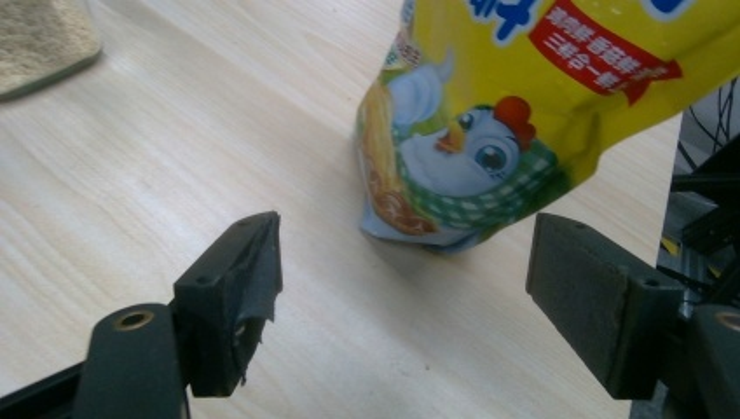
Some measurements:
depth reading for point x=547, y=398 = 16.3 centimetres
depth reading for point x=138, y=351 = 5.5 centimetres
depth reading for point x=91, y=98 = 20.1 centimetres
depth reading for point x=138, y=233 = 16.5 centimetres
